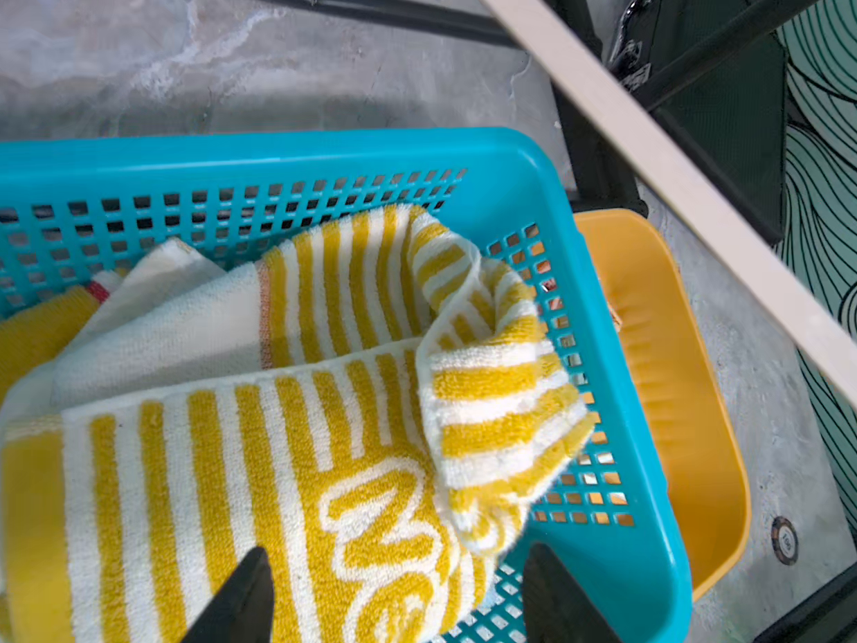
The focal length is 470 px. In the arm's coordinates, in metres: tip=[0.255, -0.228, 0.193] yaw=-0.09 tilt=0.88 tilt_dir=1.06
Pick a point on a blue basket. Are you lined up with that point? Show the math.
Blue basket: at (174, 159)
Spot straight below the gripper: (303, 518)
Gap right in the picture ≈ -0.056 m
Gap up in the picture ≈ 0.117 m
Picture right, in the arm's axes = (cos(yaw), sin(yaw)) = (cos(-0.09), sin(-0.09)) = (0.996, -0.090)
Picture up, in the arm's axes = (-sin(yaw), cos(yaw)) = (0.090, 0.996)
Move = gap right * picture right + gap up * picture up = -0.056 * (0.996, -0.090) + 0.117 * (0.090, 0.996) = (-0.045, 0.122) m
Goal = tip + move = (0.255, -0.228) + (-0.045, 0.122) = (0.210, -0.106) m
Distance to move = sqrt((-0.045)^2 + 0.122^2) = 0.130 m
Lined up (within 0.02 m)? 0.130 >= 0.02, so no
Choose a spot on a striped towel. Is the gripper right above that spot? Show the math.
Striped towel: at (246, 448)
Spot straight below the gripper: (303, 518)
Gap right in the picture ≈ -0.020 m
Gap up in the picture ≈ 0.021 m
Picture right, in the arm's axes = (cos(yaw), sin(yaw)) = (cos(-0.09), sin(-0.09)) = (0.996, -0.090)
Picture up, in the arm's axes = (-sin(yaw), cos(yaw)) = (0.090, 0.996)
Move = gap right * picture right + gap up * picture up = -0.020 * (0.996, -0.090) + 0.021 * (0.090, 0.996) = (-0.018, 0.023) m
Goal = tip + move = (0.255, -0.228) + (-0.018, 0.023) = (0.237, -0.205) m
Distance to move = sqrt((-0.018)^2 + 0.023^2) = 0.029 m
Lined up (within 0.02 m)? 0.029 >= 0.02, so no
